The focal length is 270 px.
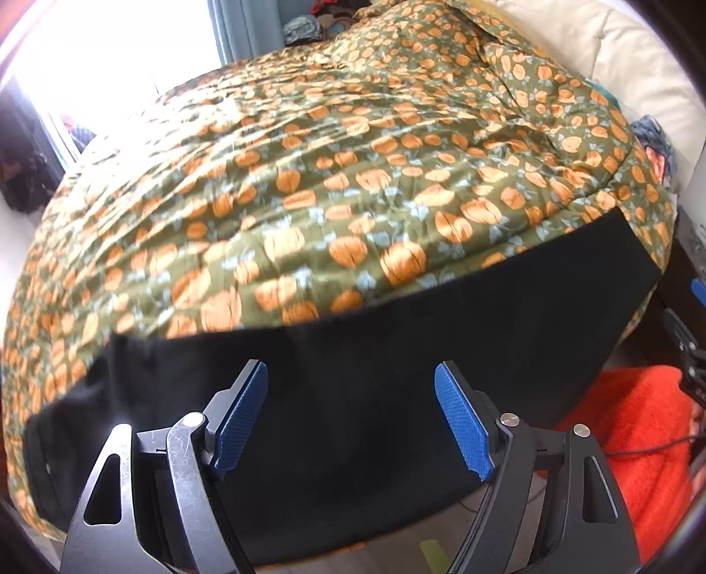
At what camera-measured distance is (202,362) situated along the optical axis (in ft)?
0.699

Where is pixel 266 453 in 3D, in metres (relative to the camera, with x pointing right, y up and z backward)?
(-0.063, -0.122, -0.175)

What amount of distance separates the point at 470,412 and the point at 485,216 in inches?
10.76

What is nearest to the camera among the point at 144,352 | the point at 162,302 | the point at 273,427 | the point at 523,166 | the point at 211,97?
the point at 273,427

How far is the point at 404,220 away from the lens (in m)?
0.295

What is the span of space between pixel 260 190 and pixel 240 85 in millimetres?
764

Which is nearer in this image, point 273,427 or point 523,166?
point 273,427

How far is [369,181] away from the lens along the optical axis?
1.146ft

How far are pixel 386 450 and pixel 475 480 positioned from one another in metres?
0.077

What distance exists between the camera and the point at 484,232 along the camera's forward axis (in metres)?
0.273

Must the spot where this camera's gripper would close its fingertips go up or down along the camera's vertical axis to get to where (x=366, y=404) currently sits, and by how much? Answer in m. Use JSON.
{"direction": "down", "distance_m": 0.049}

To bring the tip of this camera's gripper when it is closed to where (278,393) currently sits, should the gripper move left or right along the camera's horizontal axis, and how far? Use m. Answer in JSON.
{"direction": "left", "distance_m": 0.055}

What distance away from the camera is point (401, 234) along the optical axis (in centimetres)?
28.2

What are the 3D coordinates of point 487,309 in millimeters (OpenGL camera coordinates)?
(124, -15, -223)

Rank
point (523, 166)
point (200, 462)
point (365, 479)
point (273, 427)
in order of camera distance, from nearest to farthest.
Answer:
point (200, 462)
point (365, 479)
point (273, 427)
point (523, 166)

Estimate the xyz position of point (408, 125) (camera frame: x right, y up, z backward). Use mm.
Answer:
(109, 308, -426)

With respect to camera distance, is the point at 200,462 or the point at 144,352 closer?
the point at 200,462

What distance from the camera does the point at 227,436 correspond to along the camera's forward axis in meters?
0.070

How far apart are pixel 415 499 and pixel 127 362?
0.937 feet

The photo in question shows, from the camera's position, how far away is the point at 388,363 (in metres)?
0.209

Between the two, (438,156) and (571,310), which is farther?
(438,156)

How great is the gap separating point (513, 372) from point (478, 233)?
0.154m

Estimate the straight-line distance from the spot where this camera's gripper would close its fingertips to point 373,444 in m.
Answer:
0.091

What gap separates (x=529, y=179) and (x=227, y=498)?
518 mm

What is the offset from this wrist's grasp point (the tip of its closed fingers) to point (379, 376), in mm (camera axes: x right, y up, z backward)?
(24, -30, -74)

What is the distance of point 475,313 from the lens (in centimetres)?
22.3

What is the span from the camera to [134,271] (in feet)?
0.981
